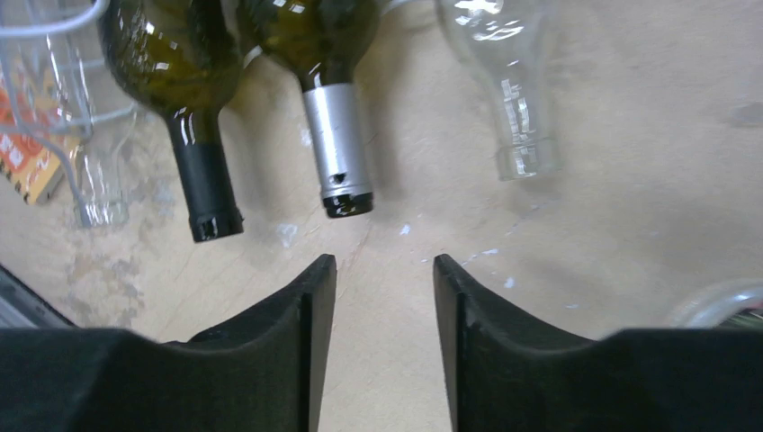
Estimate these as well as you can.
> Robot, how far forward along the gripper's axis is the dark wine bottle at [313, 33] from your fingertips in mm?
Still 111 millimetres.
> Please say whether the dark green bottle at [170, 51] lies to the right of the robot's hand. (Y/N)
N.
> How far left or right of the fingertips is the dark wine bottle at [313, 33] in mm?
Just about 35 millimetres to the left.
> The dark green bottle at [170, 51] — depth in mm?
Roughly 210 millimetres from the viewpoint.
